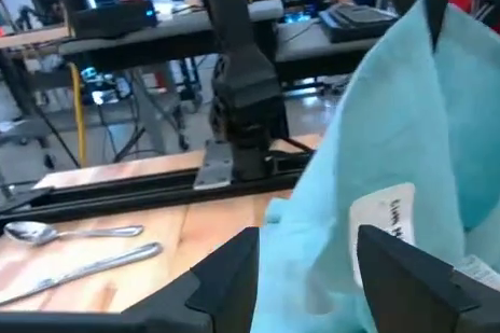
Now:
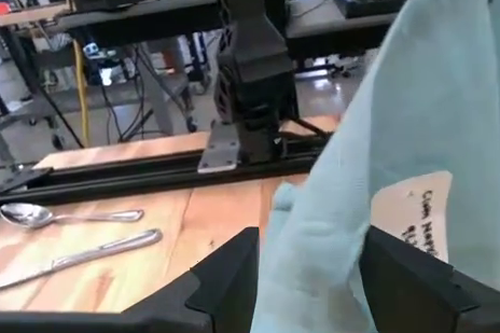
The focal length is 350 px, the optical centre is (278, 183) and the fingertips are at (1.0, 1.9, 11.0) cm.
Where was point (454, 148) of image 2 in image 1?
[414, 164]
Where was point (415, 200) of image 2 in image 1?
[385, 209]
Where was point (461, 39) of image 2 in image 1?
[414, 80]
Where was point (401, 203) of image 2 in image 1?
[374, 211]
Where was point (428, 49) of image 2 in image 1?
[388, 88]
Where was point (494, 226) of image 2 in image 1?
[452, 229]
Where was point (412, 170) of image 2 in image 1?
[381, 183]
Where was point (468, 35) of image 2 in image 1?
[418, 77]
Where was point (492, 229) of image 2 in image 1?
[451, 231]
